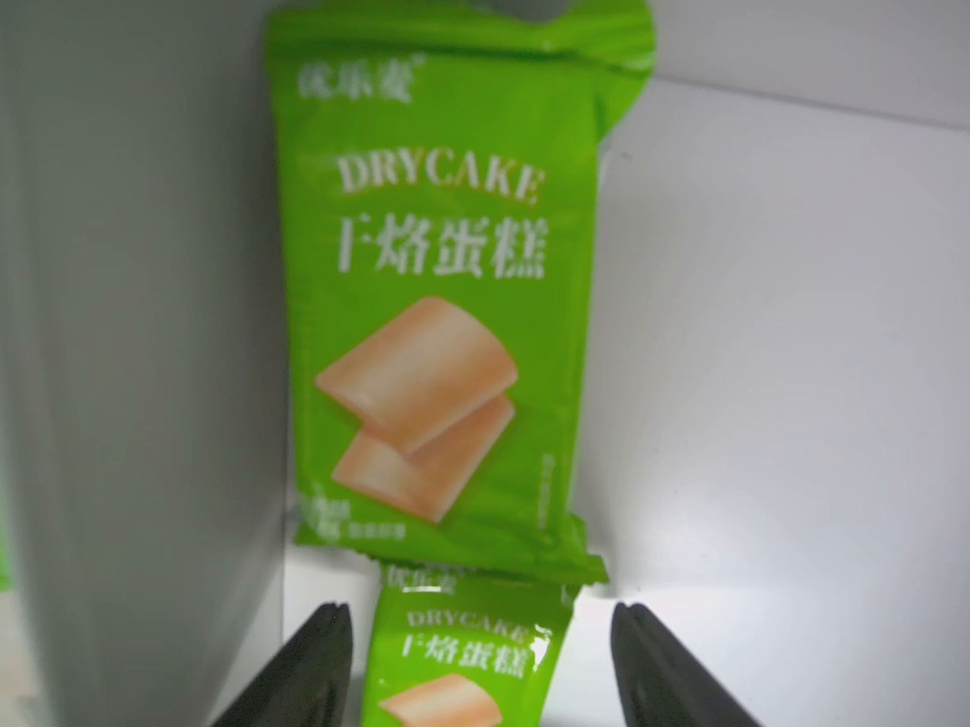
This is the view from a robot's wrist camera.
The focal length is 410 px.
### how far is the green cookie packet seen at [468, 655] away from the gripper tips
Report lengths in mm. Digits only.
10

